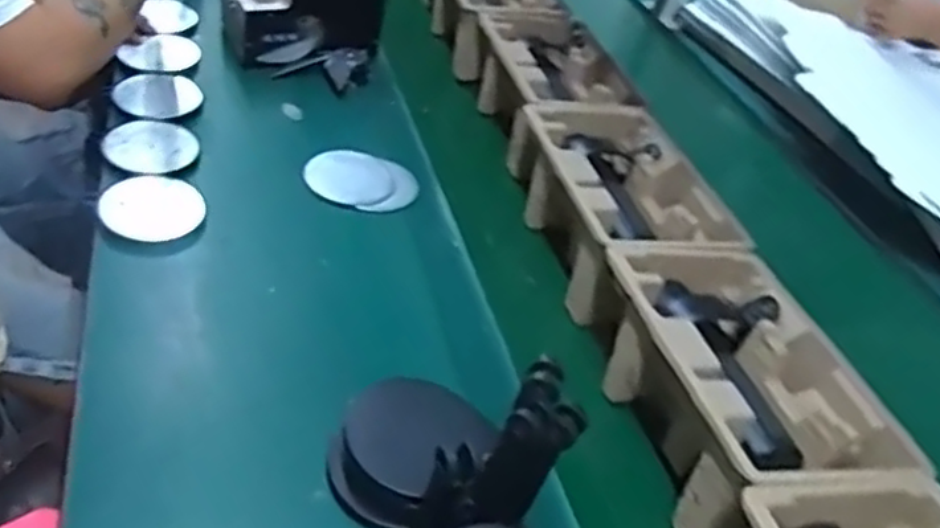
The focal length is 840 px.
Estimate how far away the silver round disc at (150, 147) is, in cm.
87.3
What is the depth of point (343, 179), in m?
0.880
